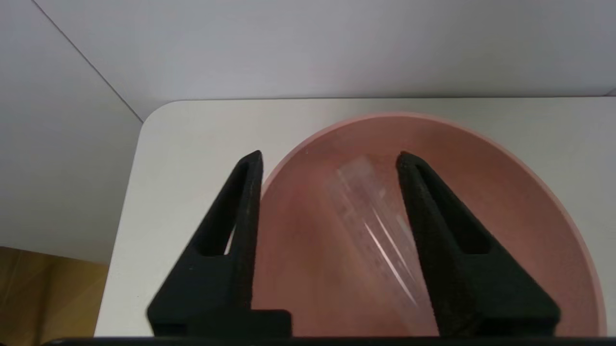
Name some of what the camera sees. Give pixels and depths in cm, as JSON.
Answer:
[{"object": "pink bowl", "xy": [553, 202], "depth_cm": 14.1}, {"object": "emptied test tube", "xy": [380, 226], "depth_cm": 19.5}]

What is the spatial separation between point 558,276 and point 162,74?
0.257 metres

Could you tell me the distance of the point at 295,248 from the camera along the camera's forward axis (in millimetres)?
179

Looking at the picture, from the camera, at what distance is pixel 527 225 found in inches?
6.03

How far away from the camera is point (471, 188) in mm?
175

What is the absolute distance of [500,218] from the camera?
16.6 centimetres

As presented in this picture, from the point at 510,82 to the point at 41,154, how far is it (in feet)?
1.398

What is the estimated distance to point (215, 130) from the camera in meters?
0.242

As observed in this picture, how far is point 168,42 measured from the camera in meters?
0.193

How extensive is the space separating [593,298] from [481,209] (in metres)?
0.060

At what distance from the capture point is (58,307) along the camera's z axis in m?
0.888

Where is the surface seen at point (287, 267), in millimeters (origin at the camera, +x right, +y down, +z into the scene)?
(-10, 53, 171)

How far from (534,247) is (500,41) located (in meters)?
0.135

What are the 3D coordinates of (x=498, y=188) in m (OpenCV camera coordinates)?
(0.102, 0.009, 0.162)

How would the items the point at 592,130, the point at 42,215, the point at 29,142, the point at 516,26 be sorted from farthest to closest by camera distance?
the point at 42,215 → the point at 29,142 → the point at 592,130 → the point at 516,26

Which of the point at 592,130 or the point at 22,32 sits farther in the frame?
the point at 592,130

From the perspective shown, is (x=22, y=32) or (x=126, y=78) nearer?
(x=22, y=32)

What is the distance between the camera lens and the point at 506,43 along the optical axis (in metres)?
0.205
